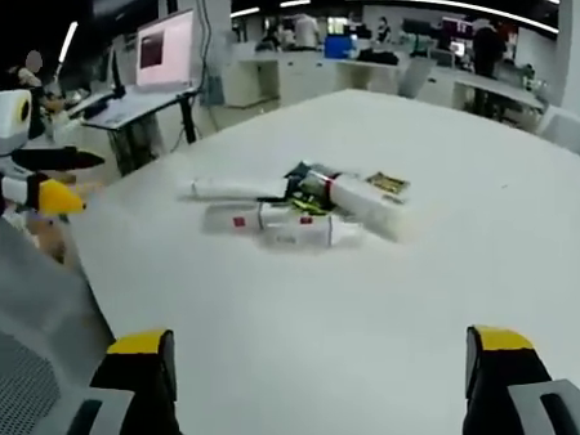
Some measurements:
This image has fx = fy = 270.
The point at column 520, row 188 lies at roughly 41cm from the camera.
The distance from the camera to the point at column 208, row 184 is 44cm.
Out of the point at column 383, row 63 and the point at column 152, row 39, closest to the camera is the point at column 152, row 39.
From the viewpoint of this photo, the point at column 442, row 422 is 15cm away.
